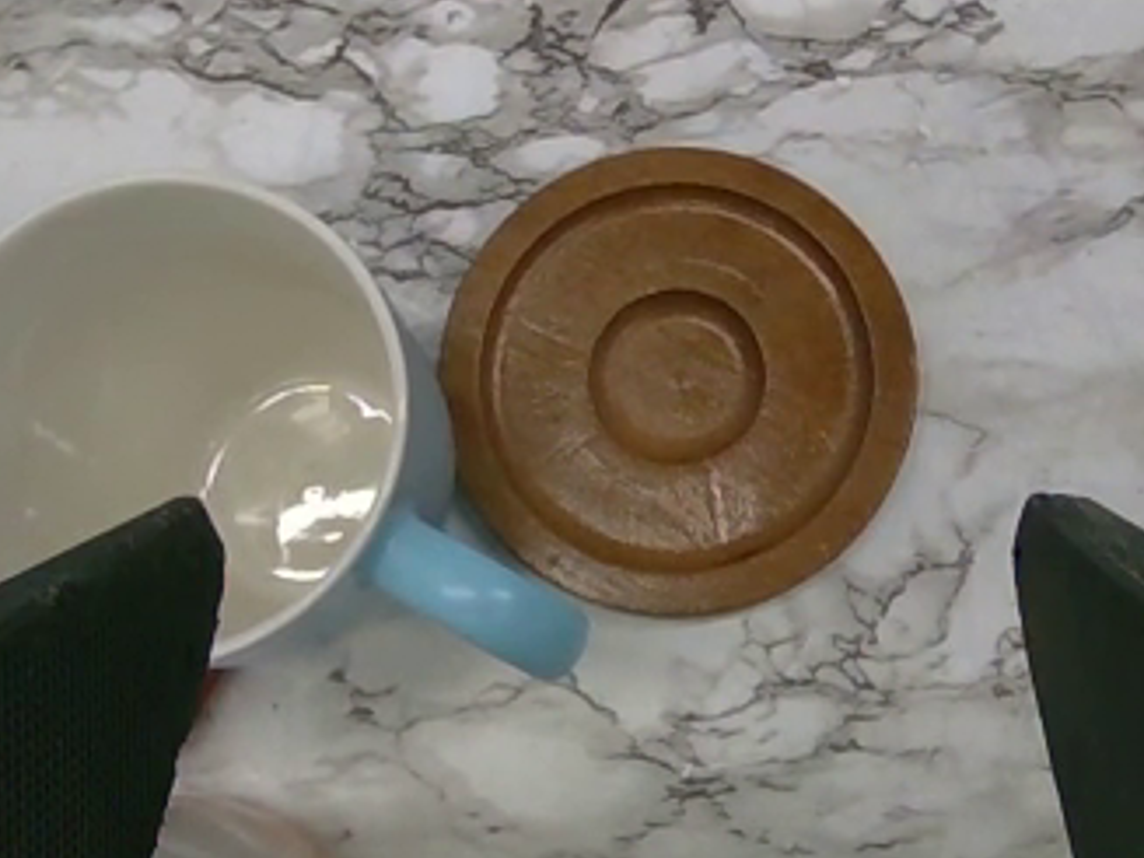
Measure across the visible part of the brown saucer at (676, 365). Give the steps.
True size ≈ 10.7 cm
Edge pixels: (678, 152), (678, 614)
Size in pixels = 614 − 152 = 462 px
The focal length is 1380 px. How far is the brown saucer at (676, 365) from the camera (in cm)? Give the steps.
Distance from the camera = focal length × true size ÷ size in pixels = 1380 × 10.7 ÷ 462 = 32.0 cm
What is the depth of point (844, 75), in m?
0.341
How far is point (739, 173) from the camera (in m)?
0.324
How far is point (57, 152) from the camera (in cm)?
33.9
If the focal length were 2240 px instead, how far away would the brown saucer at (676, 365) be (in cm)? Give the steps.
Distance from the camera = focal length × true size ÷ size in pixels = 2240 × 10.7 ÷ 462 = 51.9 cm
